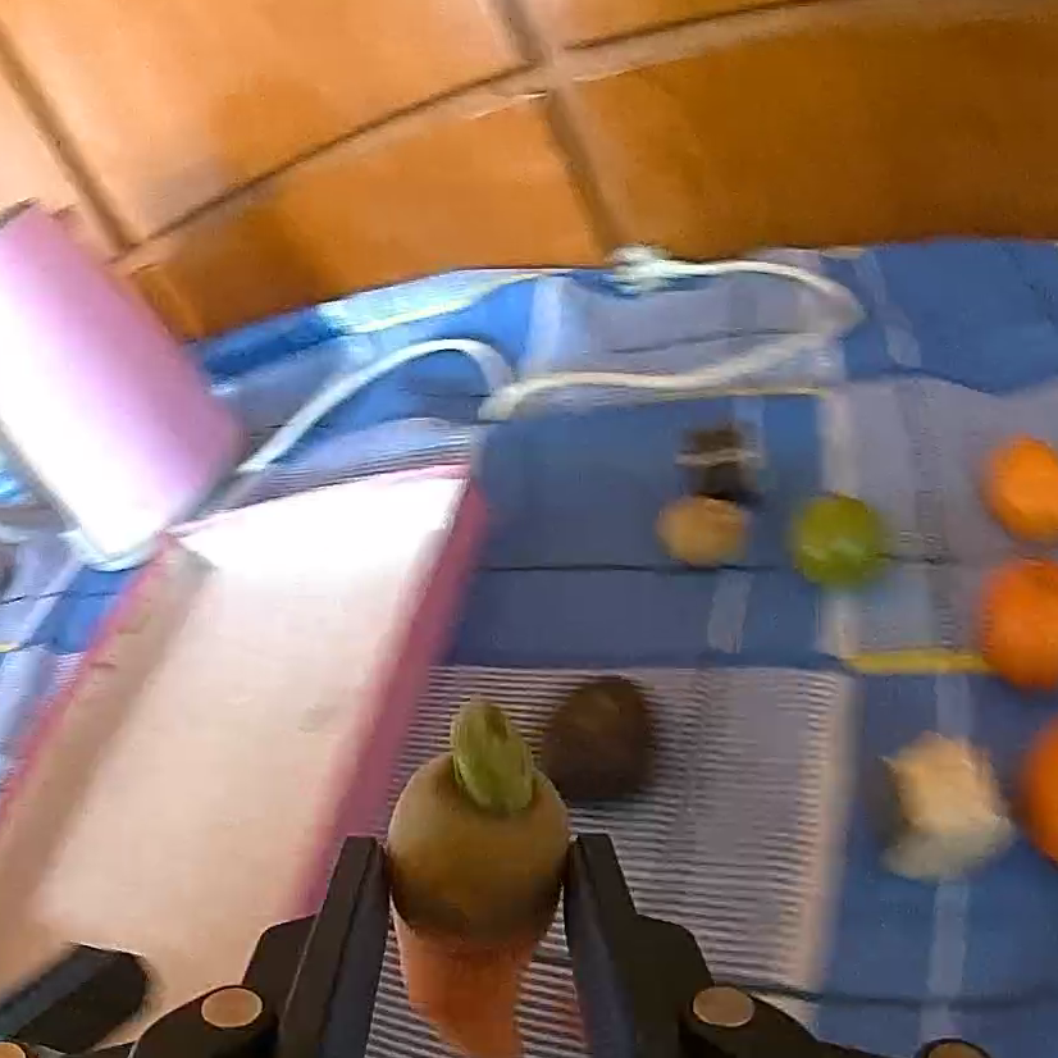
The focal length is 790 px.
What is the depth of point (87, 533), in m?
0.458
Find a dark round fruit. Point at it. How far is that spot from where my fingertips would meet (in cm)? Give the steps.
Where the fingertips would meet: pixel (480, 860), depth: about 12.9 cm
Dark round fruit: pixel (601, 732), depth: about 22.5 cm
Ahead = object depth - fingertip depth = 22.5 - 12.9 = 9.6 cm
Right of the fingertips: about 3.6 cm
Down from the fingertips: about -1.1 cm
Total distance = sqrt(ahead^2 + right^2 + down^2) = sqrt(9.6^2 + 3.6^2 + (-1.1)^2) = 10.3 cm
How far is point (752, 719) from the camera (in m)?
0.231
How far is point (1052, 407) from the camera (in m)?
0.254
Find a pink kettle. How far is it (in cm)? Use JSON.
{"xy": [59, 361], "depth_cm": 39.2}
